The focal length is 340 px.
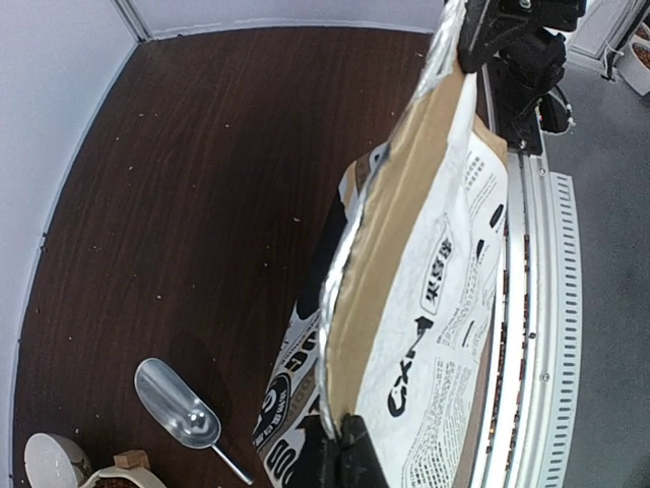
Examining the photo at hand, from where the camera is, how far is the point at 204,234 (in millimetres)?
423

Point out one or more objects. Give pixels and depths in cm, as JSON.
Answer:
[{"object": "metal scoop", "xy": [181, 405], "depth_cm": 32.3}, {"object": "bag", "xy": [437, 305], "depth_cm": 13.7}, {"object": "brown table", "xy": [203, 183], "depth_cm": 44.6}]

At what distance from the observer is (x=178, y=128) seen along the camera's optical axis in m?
0.482

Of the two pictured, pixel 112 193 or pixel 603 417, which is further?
pixel 112 193

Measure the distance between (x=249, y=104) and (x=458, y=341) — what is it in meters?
0.462

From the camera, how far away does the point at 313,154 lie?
1.458 ft

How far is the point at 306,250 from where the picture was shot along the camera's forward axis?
1.329 ft

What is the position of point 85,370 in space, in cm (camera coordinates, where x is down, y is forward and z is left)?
(16.4, 38.0, 35.3)

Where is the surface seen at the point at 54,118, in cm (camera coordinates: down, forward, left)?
(-24.9, 44.7, 51.1)

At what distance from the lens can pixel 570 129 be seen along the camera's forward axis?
42.8 centimetres

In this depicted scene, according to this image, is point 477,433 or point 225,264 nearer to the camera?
point 477,433

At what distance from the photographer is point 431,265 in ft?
0.415

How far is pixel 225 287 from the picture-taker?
0.400 metres

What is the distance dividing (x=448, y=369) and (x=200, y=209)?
38.1 centimetres

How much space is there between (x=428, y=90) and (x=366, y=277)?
66 mm

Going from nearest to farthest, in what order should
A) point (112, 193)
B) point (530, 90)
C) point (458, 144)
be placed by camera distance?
point (458, 144) < point (530, 90) < point (112, 193)

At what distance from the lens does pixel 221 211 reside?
0.430 metres

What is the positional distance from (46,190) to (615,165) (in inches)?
38.34
